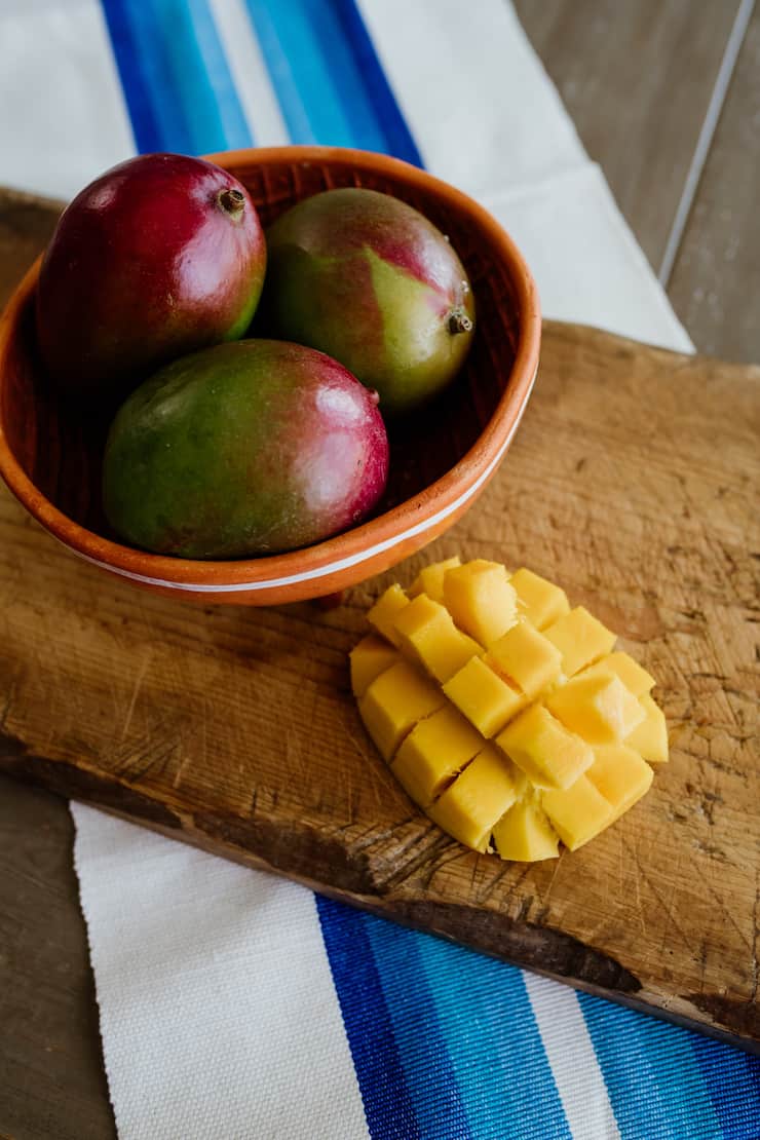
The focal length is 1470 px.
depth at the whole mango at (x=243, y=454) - 490 millimeters
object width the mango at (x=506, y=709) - 94 millimeters
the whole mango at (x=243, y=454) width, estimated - 97 millimeters
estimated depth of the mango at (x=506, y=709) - 530 millimeters
